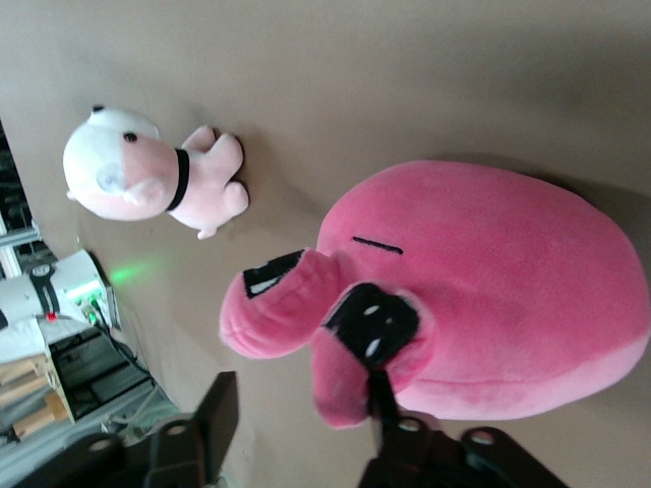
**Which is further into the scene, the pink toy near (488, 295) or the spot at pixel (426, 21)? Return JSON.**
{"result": "spot at pixel (426, 21)"}

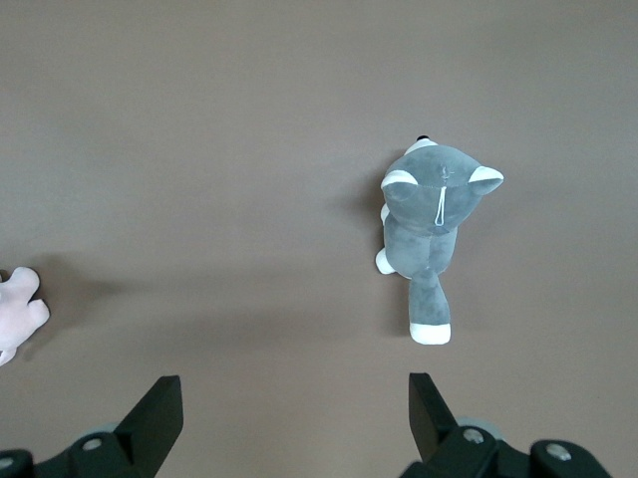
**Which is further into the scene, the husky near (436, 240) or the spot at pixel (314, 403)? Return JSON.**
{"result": "spot at pixel (314, 403)"}

